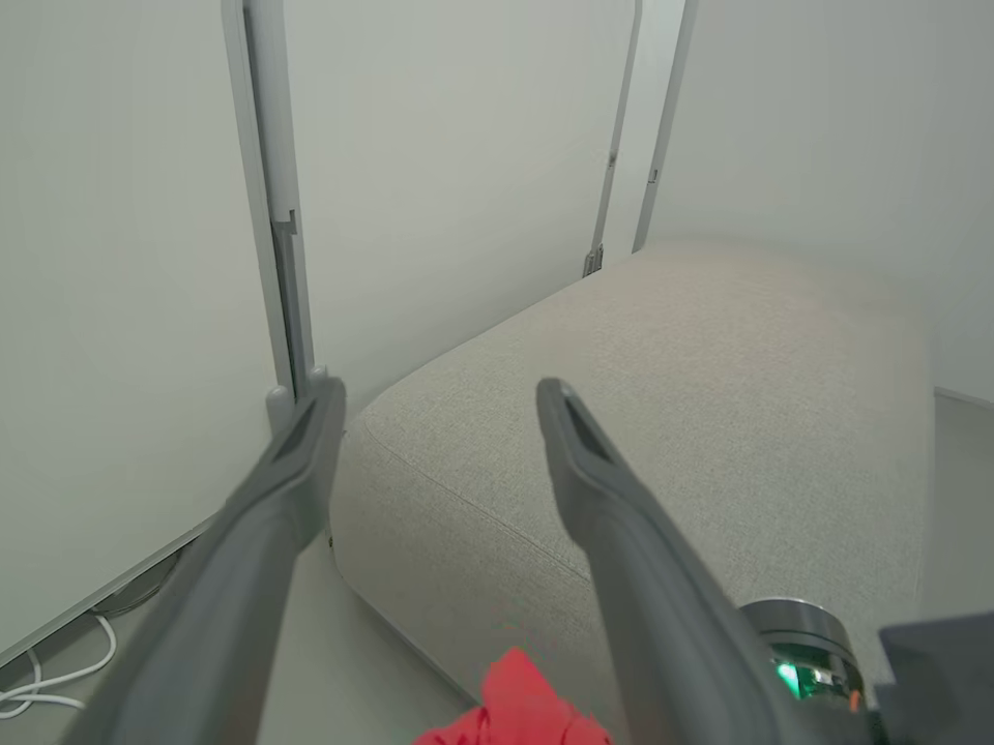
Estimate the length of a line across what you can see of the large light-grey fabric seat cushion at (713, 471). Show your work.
Real span: about 71.0 cm
Edges: (334, 553), (932, 425)
Apparent span = sqrt((932 - 334)^2 + (553 - 425)^2) = 612 px
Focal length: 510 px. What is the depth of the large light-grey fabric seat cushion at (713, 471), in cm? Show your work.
Distance = focal length * real span / apparent span = 510 * 71.0 / 612 = 59.2 cm
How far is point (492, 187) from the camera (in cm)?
103.5
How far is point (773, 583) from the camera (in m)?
0.366
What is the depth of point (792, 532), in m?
0.403
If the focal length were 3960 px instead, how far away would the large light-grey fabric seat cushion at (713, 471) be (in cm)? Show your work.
Distance = focal length * real span / apparent span = 3960 * 71.0 / 612 = 459.4 cm
